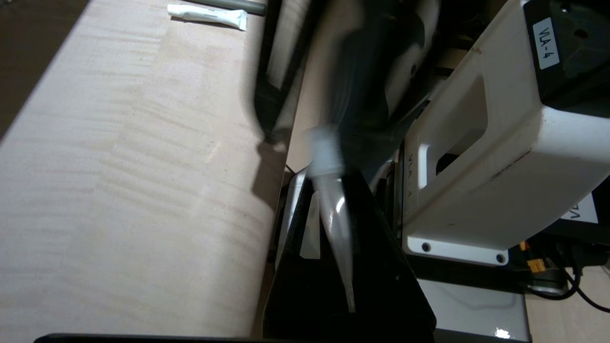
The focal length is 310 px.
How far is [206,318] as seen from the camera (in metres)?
0.205

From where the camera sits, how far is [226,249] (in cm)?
22.4

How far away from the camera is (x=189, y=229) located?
0.224 meters

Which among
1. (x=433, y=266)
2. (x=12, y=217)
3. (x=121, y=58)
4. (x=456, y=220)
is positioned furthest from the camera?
(x=433, y=266)

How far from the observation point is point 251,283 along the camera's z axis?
8.98 inches

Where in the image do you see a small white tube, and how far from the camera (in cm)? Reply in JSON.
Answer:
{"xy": [208, 15], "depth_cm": 29.3}

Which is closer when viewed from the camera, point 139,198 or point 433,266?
point 139,198

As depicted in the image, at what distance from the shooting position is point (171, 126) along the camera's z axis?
25.2cm

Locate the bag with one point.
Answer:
[335,218]

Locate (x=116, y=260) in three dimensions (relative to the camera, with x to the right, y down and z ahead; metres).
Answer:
(-0.131, 0.059, 0.209)

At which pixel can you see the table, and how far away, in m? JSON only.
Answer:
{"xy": [119, 190], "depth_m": 0.228}

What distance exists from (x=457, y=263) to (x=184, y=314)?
32.0 centimetres

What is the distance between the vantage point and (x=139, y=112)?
0.253 m

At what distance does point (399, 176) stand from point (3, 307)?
422 mm

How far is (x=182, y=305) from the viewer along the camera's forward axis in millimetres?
205

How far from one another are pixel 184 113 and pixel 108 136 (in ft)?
0.196

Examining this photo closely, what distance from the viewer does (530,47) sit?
21.1cm

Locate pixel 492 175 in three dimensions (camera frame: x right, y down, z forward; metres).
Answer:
(0.139, 0.001, 0.231)

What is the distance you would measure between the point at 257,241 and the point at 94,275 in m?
0.111

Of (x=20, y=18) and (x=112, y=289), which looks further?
(x=20, y=18)
